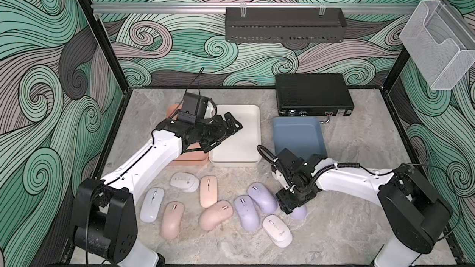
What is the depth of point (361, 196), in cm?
54.6
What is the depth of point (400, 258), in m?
0.565
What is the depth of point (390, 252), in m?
0.581
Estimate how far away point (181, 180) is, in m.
0.920
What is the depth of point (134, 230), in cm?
47.8
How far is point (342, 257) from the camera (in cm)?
79.6
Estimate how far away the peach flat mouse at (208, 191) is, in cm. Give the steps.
Physical size: about 10.2 cm
Opposite edges: (208, 175), (208, 207)
Apparent size = 207 - 175 = 32 px
Focal length: about 280 px
Distance from the camera = focal length * physical size / apparent size = 280 * 10.2 / 32 = 89.2 cm
